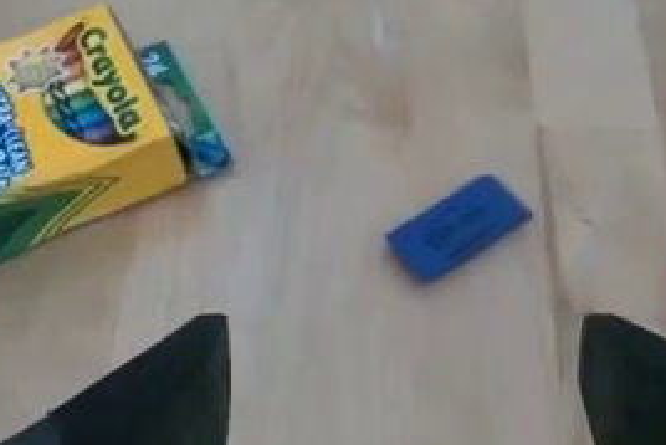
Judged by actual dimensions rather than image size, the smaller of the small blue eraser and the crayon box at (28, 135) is the small blue eraser.
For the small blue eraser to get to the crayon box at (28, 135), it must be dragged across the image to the left.
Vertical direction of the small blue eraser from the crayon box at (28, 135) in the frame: down
